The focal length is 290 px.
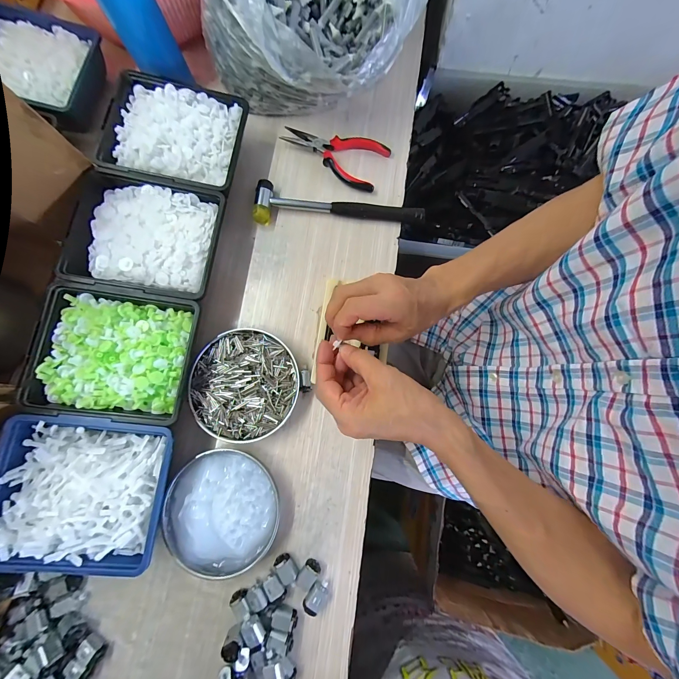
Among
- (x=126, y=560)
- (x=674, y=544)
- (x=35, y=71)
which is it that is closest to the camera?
(x=674, y=544)

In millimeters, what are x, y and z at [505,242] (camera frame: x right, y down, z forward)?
(182, -106, 320)

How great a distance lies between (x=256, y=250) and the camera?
41.7cm

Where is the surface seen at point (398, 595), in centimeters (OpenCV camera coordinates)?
(12.1, 52.5, 60.2)

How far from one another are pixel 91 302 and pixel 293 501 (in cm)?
33.2

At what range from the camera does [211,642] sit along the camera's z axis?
0.333 meters

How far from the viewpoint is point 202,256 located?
0.363 m

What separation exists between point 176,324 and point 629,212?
0.433 m

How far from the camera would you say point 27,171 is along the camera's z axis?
0.325 meters

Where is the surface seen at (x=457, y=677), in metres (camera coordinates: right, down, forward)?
(0.141, 0.404, 0.350)

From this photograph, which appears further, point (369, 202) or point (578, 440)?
point (369, 202)

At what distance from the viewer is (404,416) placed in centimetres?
24.2

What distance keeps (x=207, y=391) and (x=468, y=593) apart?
0.726 meters

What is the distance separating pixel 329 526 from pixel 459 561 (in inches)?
21.60

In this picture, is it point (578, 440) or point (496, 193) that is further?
point (496, 193)

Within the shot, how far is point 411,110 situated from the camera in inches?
18.23

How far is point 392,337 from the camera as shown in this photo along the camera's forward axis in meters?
0.296

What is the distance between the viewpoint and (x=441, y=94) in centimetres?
57.8

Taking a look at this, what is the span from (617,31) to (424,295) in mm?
579

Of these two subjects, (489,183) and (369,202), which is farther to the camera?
(489,183)

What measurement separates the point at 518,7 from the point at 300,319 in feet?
1.959

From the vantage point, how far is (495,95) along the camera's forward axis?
0.543m

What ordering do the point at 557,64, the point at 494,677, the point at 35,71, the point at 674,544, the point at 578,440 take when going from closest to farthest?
the point at 674,544 < the point at 578,440 < the point at 494,677 < the point at 35,71 < the point at 557,64
